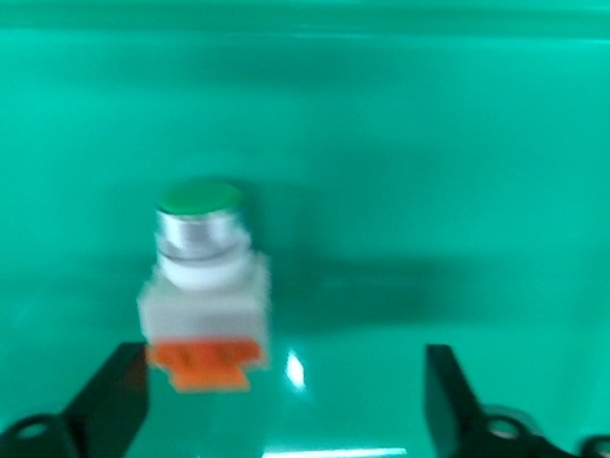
1. How far into the scene is the green-tipped white button at x=206, y=271, counting from the camera, in cm? Just the number.
15.7
2. The gripper needs to line up with the green-tipped white button at x=206, y=271; what side-to-side move does that take, in cm? Just the number. Count left as positive.
2.3
3. Please report the up or down distance, in the wrist camera image, between the gripper's pointing line and the green-tipped white button at x=206, y=271. [cm] Just the number. Use signs: + is down.
-3.0
